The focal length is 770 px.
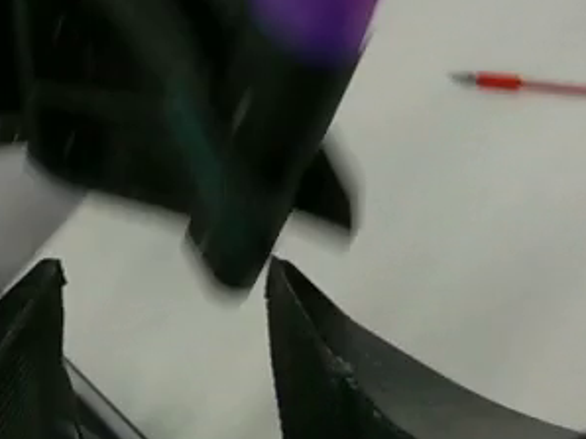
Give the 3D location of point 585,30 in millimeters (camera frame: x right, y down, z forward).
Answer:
(203, -134, 571)

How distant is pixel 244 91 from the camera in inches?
5.70

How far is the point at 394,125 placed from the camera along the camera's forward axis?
59.8cm

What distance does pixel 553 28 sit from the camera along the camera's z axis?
0.585 m

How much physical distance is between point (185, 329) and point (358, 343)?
18.46 inches

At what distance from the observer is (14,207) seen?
2.388 feet

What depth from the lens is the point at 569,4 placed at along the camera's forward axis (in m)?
0.594

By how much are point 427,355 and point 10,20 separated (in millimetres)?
354

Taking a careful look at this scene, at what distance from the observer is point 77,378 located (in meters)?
0.580

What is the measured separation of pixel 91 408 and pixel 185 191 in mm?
445

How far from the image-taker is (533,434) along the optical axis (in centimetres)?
7.7

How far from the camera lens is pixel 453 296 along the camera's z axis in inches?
19.28

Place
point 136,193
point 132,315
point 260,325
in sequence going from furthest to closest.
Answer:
point 132,315
point 260,325
point 136,193

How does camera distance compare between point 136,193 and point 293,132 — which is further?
point 136,193

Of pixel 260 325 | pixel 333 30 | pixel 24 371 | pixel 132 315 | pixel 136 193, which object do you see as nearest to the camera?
pixel 24 371

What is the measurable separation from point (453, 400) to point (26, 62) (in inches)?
5.11

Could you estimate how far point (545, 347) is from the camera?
448 mm

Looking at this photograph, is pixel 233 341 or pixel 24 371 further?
pixel 233 341

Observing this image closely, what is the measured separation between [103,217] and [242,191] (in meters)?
0.565

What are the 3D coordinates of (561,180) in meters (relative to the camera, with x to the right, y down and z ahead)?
(0.164, -0.025, 0.507)

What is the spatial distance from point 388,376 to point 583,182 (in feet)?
1.440

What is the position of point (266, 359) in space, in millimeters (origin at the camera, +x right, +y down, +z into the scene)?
(-19, 92, 518)

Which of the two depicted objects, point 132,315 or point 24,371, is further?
point 132,315
